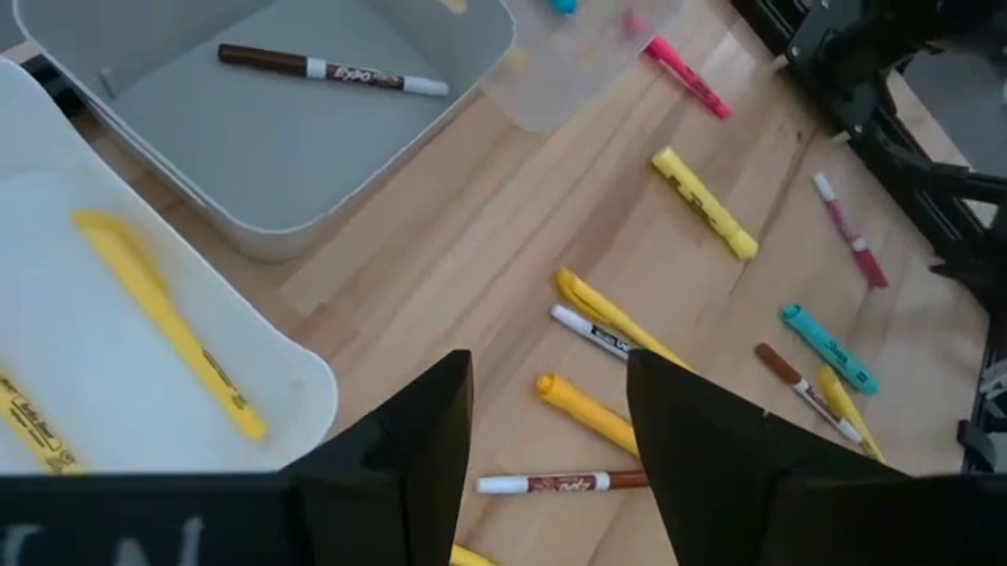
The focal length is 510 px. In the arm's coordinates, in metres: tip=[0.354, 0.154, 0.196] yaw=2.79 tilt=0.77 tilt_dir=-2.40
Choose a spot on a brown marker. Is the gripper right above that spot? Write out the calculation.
Brown marker: pixel (288, 63)
Where the gripper would land: (380, 424)
Gap right in the picture ≈ -0.074 m
Gap up in the picture ≈ 0.203 m
Picture right, in the arm's axes = (cos(yaw), sin(yaw)) = (cos(2.79), sin(2.79)) = (-0.939, 0.344)
Picture up, in the arm's axes = (-sin(yaw), cos(yaw)) = (-0.344, -0.939)
Move = gap right × picture right + gap up × picture up = -0.074 × (-0.939, 0.344) + 0.203 × (-0.344, -0.939) = (0.000, -0.216) m
New position = tip + move = (0.354, 0.154) + (0.000, -0.216) = (0.354, -0.062) m
Length of the move = √(0.000² + (-0.216)²) = 0.216 m
Lined up (within 0.02 m)? 0.216 ≥ 0.02, so no
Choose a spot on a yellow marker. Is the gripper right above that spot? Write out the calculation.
Yellow marker: pixel (700, 198)
Where the gripper would land: (380, 424)
Gap right in the picture ≈ 0.245 m
Gap up in the picture ≈ 0.184 m
Picture right, in the arm's axes = (cos(yaw), sin(yaw)) = (cos(2.79), sin(2.79)) = (-0.939, 0.344)
Picture up, in the arm's axes = (-sin(yaw), cos(yaw)) = (-0.344, -0.939)
Move = gap right × picture right + gap up × picture up = 0.245 × (-0.939, 0.344) + 0.184 × (-0.344, -0.939) = (-0.293, -0.088) m
New position = tip + move = (0.354, 0.154) + (-0.293, -0.088) = (0.061, 0.066) m
Length of the move = √((-0.293)² + (-0.088)²) = 0.306 m
Lined up (within 0.02 m)? 0.306 ≥ 0.02, so no
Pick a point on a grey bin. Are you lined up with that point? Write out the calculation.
Grey bin: pixel (268, 142)
Where the gripper would land: (380, 424)
Gap right in the picture ≈ -0.078 m
Gap up in the picture ≈ 0.155 m
Picture right, in the arm's axes = (cos(yaw), sin(yaw)) = (cos(2.79), sin(2.79)) = (-0.939, 0.344)
Picture up, in the arm's axes = (-sin(yaw), cos(yaw)) = (-0.344, -0.939)
Move = gap right × picture right + gap up × picture up = -0.078 × (-0.939, 0.344) + 0.155 × (-0.344, -0.939) = (0.020, -0.172) m
New position = tip + move = (0.354, 0.154) + (0.020, -0.172) = (0.374, -0.018) m
Length of the move = √(0.020² + (-0.172)²) = 0.173 m
Lined up (within 0.02 m)? 0.173 ≥ 0.02, so no
